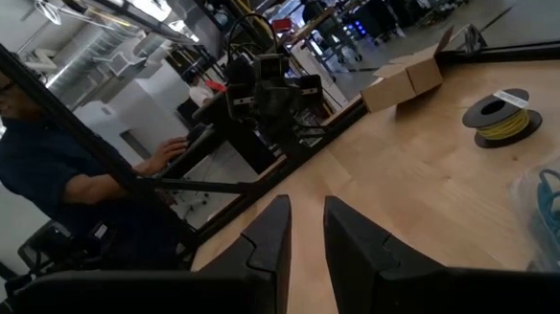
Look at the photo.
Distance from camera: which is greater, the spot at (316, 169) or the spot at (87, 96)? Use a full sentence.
In this photo, of the spot at (316, 169) and the spot at (87, 96), the more distant one is the spot at (87, 96).
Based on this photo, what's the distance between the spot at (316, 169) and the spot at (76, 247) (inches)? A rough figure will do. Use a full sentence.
The Euclidean distance from the spot at (316, 169) to the spot at (76, 247) measures 27 in.
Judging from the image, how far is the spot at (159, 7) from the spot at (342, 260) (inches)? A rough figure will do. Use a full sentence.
The straight-line distance between the spot at (159, 7) and the spot at (342, 260) is 186 in.
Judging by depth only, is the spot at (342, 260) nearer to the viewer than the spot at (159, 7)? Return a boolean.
True
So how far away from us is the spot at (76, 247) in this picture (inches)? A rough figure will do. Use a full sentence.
The range from the camera to the spot at (76, 247) is 32 in.
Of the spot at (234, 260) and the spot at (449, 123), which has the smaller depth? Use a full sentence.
Of the spot at (234, 260) and the spot at (449, 123), the camera is closer to the spot at (234, 260).
